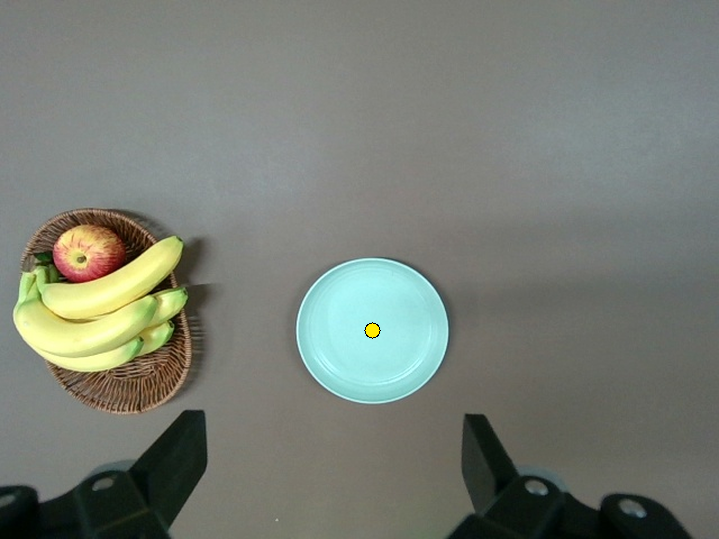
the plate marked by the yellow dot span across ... 7.9 inches.
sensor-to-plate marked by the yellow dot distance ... 23.3 inches.
